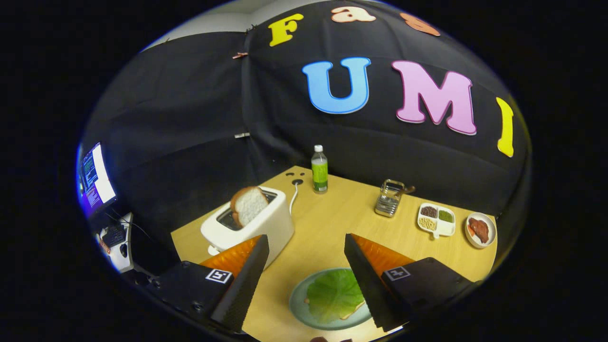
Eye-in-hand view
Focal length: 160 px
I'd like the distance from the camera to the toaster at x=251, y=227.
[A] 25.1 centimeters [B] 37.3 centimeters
[A] 25.1 centimeters
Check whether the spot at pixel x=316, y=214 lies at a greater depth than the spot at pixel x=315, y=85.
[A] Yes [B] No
[B] No
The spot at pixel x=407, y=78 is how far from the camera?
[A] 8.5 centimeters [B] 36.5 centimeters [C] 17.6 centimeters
[B] 36.5 centimeters
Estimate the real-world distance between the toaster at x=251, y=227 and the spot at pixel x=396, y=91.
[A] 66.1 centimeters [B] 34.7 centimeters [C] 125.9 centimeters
[A] 66.1 centimeters
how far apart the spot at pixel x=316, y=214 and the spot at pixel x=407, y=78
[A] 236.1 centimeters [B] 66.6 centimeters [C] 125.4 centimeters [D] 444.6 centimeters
[B] 66.6 centimeters
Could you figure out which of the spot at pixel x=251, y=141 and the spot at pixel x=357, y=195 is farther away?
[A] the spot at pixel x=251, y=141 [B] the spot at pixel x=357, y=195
[A] the spot at pixel x=251, y=141
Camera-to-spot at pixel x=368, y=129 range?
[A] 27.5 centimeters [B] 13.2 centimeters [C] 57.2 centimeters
[C] 57.2 centimeters
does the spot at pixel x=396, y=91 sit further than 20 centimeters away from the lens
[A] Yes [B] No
[A] Yes
